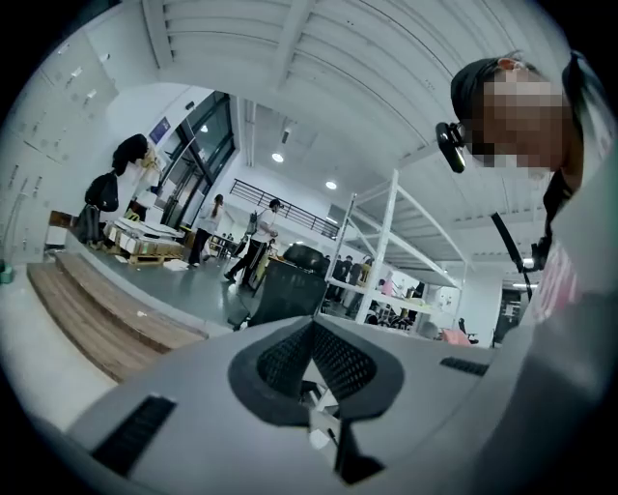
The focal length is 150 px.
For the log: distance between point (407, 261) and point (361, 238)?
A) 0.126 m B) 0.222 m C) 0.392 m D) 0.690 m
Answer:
D
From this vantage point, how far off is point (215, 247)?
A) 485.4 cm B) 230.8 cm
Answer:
A
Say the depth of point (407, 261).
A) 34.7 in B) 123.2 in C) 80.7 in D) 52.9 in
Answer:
D
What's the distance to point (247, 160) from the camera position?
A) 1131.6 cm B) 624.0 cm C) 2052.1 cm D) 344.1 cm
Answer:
B
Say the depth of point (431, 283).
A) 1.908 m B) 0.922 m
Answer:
A
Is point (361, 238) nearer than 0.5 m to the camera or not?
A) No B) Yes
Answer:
A
